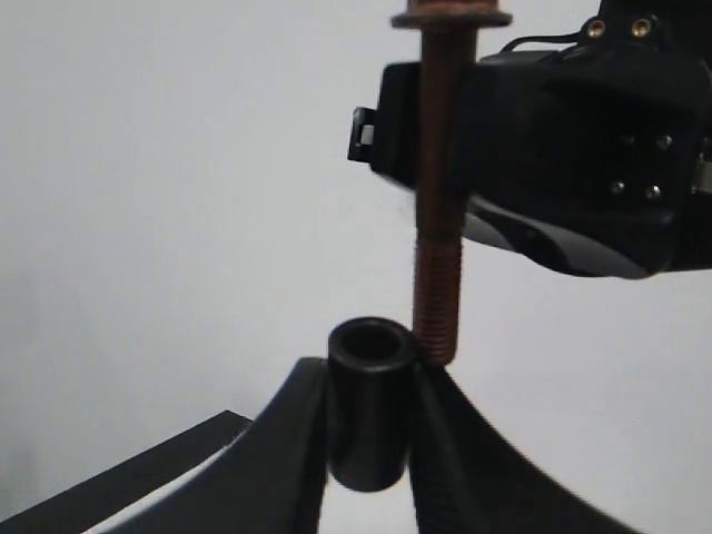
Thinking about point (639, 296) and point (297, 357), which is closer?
point (639, 296)

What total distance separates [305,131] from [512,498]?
26.21 inches

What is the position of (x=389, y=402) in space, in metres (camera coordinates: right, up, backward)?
(0.006, -0.030, -0.104)

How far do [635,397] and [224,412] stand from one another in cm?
58.0

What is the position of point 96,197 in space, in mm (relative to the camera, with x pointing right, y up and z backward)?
(-420, 73, -892)

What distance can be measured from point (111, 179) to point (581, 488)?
0.784 metres

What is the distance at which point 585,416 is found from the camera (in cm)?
62.1

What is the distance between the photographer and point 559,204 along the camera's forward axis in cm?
11.3

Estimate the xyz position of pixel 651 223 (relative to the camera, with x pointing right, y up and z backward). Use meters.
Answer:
(0.065, 0.004, -0.122)

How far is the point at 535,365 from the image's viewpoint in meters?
0.634

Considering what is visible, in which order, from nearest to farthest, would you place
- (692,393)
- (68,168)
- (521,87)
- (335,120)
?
(521,87), (692,393), (335,120), (68,168)

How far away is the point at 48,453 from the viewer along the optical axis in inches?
42.17

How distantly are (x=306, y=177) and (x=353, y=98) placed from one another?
0.120 meters

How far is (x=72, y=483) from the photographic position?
1.053m

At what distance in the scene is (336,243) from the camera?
71.8cm

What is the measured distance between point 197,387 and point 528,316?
0.537 meters

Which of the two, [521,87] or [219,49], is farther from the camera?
[219,49]

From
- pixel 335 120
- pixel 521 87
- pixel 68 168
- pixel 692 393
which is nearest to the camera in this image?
pixel 521 87

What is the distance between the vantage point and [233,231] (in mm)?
788

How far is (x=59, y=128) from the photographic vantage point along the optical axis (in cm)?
89.4

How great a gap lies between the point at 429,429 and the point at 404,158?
5.6 centimetres

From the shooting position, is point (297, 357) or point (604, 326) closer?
point (604, 326)

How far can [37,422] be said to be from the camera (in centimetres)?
107.4
